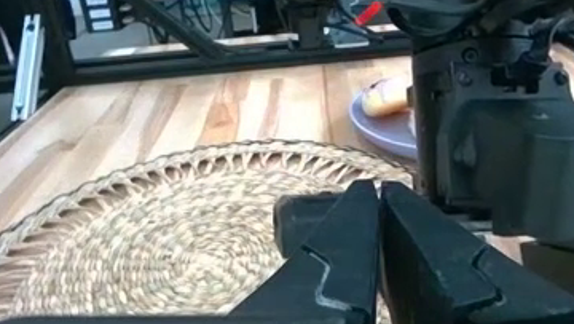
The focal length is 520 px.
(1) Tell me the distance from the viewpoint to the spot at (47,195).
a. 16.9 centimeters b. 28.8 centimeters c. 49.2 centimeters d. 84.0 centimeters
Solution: c. 49.2 centimeters
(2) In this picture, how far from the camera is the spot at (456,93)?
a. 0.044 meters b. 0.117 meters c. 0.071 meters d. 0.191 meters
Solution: d. 0.191 meters
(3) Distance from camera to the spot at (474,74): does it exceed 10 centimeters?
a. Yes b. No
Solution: a. Yes
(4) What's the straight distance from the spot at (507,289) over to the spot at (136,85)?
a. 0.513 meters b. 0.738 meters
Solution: b. 0.738 meters
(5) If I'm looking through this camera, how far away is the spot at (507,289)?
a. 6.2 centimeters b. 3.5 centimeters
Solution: a. 6.2 centimeters
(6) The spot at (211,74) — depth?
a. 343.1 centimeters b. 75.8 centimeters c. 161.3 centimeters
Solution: b. 75.8 centimeters
